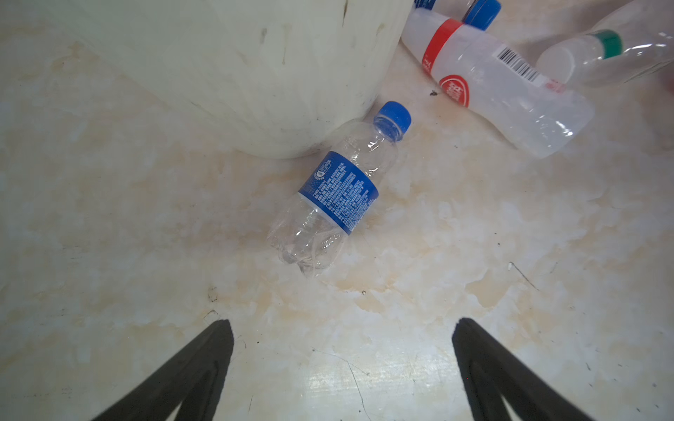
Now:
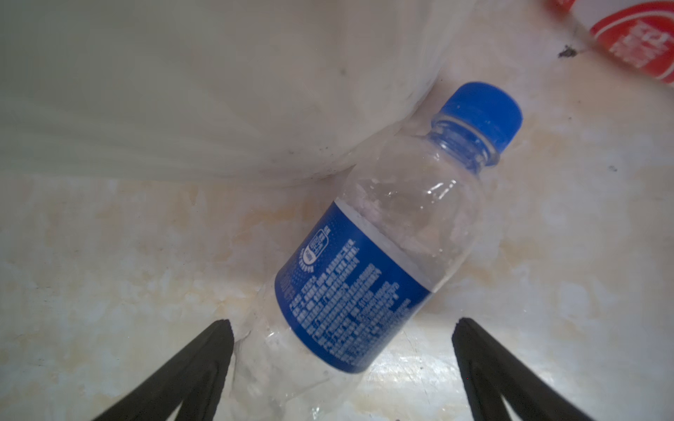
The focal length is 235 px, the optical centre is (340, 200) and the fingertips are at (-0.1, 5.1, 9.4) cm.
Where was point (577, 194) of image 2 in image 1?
[442, 159]
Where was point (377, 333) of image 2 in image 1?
[354, 206]
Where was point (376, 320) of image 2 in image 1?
[353, 199]
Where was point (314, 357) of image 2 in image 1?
[325, 220]
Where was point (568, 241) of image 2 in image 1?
[440, 181]
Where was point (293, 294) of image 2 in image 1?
[314, 190]
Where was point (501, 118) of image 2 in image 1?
[403, 117]
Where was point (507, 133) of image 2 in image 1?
[405, 124]
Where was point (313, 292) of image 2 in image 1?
[325, 187]
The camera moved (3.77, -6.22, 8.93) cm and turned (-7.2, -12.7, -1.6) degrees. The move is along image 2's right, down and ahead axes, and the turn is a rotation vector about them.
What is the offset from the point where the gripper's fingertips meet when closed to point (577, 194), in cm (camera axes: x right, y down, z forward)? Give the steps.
In image 1: (442, 159)
Lens distortion: small
With the camera's turn undone = (442, 159) rotated by (7.2, 12.7, 1.6) degrees = (519, 124)
Parallax in y = 124 − 194 = -70 px
Pixels from centre = 124 − 200 = -76 px
Depth = (focal length × move down − pixels from centre × move ahead) ÷ parallax = (235 × (-6.22) − (-76) × 8.93) ÷ (-70) = (-1461.7 − (-678.68)) ÷ (-70) = -783.02 ÷ (-70) = 11.2 cm
Right of the camera = (x − centre x) × depth ÷ focal length = (577 − 340) × 11.2 ÷ 235 = 11.3 cm
Down from the camera = (y − centre y) × depth ÷ focal length = (194 − 200) × 11.2 ÷ 235 = -0.3 cm
Offset = (right, down, depth) − fingertips = (11.3, -0.3, 11.2) − (-0.1, 5.1, 9.4) = (11.4, -5.4, 1.8) cm
Would the fingertips close on that exact spot? no
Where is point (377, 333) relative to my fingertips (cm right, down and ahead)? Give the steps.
In image 1: (354, 206)
Lens distortion: small
With the camera's turn undone = (354, 206) rotated by (7.2, 12.7, 1.6) degrees = (408, 177)
Parallax in y = 177 − 333 = -156 px
Pixels from centre = 177 − 200 = -23 px
Depth = (focal length × move down − pixels from centre × move ahead) ÷ parallax = (235 × (-6.22) − (-23) × 8.93) ÷ (-156) = (-1461.7 − (-205.39)) ÷ (-156) = -1256.31 ÷ (-156) = 8.1 cm
Right of the camera ≈ 1.3 cm
Down from the camera ≈ 4.3 cm
Offset = (right, down, depth) − fingertips = (1.3, 4.3, 8.1) − (-0.1, 5.1, 9.4) = (1.4, -0.8, -1.3) cm
Would the fingertips close on that exact spot? maybe
